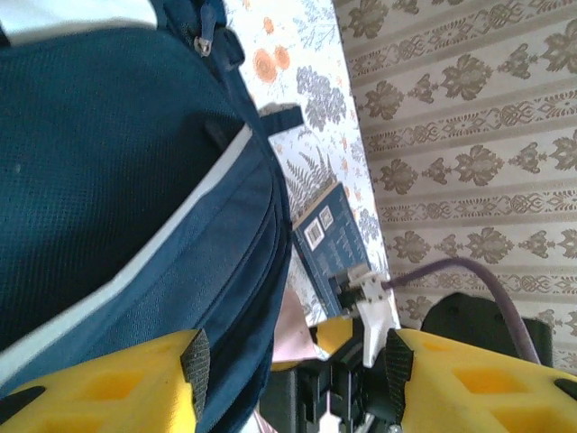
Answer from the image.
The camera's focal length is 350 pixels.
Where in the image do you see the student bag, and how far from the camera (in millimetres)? (108, 180), 185 millimeters
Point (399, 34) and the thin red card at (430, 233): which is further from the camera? no thin red card in this image
